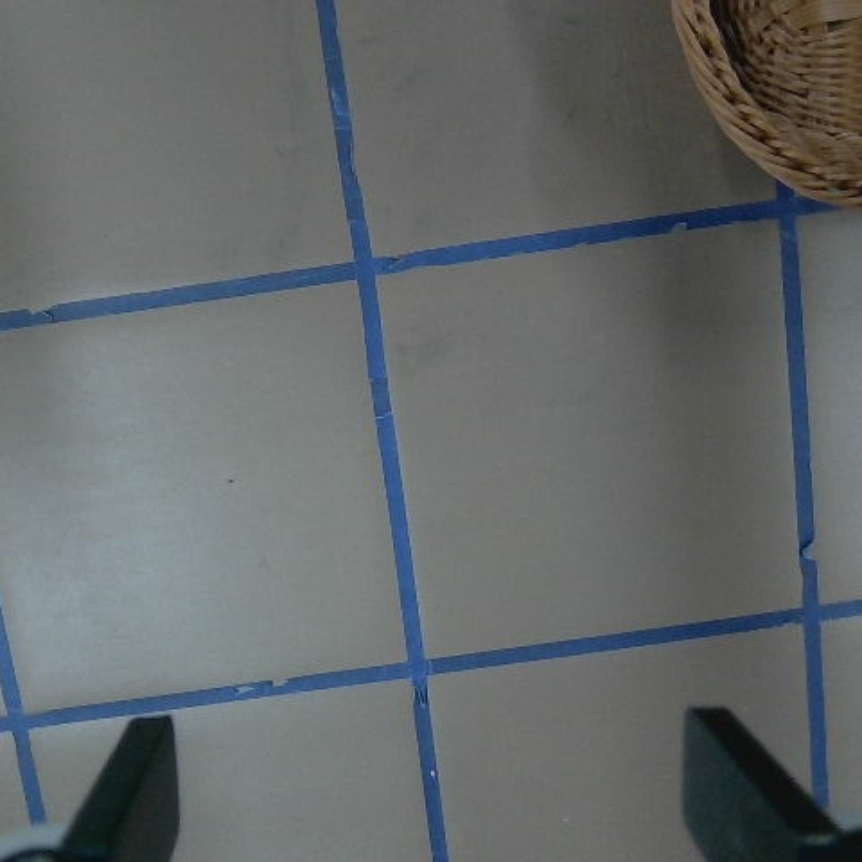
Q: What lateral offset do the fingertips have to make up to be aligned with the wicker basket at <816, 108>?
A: Estimate: 224 millimetres to the right.
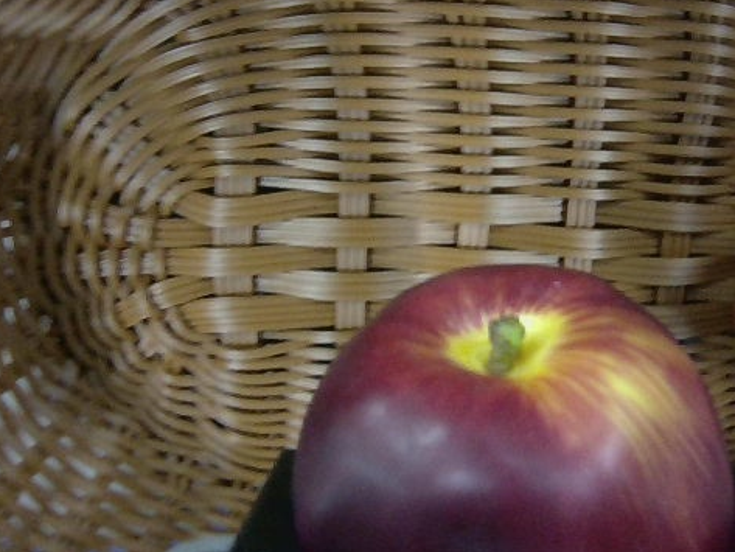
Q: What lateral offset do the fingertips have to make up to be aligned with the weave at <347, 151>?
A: Estimate: 39 millimetres to the left.
